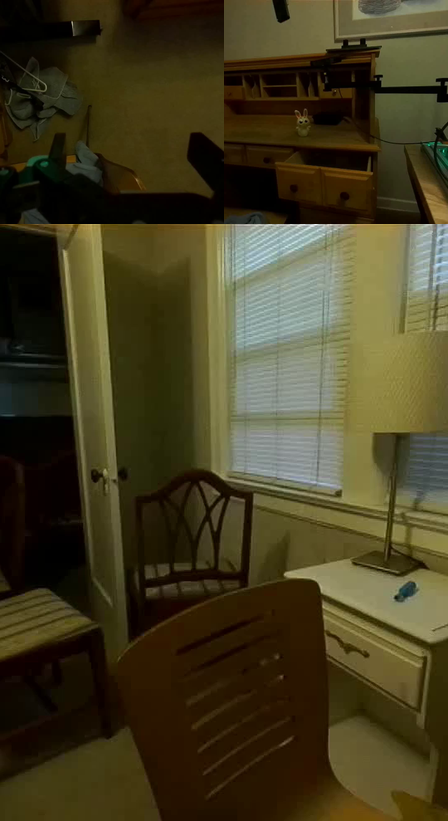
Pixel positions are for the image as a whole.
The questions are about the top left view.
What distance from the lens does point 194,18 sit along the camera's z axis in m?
1.294

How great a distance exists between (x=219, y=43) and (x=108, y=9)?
63.8 centimetres

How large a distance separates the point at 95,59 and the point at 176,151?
708 millimetres

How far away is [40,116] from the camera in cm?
112.5

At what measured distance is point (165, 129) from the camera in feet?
4.441

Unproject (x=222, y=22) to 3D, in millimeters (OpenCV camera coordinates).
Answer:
(595, -489, 1325)

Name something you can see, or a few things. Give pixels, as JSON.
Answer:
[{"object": "hanger", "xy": [44, 85]}]

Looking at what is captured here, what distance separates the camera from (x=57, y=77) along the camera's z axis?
1101 mm

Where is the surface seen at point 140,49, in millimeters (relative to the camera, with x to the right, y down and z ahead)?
(150, -340, 1271)

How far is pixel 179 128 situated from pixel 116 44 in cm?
59.7

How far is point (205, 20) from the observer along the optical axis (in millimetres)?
1306

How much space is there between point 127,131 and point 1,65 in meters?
0.753

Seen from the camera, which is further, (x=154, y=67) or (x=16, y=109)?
(x=154, y=67)

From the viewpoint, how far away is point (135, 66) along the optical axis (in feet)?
4.198

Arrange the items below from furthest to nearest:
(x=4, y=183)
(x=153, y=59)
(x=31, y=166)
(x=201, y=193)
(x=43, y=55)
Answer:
(x=201, y=193) → (x=153, y=59) → (x=43, y=55) → (x=31, y=166) → (x=4, y=183)

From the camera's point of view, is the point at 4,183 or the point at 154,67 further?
the point at 154,67

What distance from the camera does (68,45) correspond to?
1.201m

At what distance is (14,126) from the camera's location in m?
1.201
